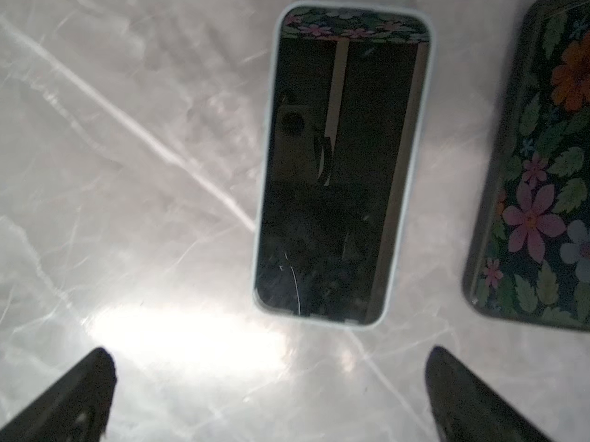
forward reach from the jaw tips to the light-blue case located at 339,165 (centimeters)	8.2
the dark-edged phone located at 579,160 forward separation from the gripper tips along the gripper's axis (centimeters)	7.1
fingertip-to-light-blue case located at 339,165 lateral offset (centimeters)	right by 4.0
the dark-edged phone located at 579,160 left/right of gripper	right
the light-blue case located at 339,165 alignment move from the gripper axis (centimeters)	right by 4.0; up by 2.5
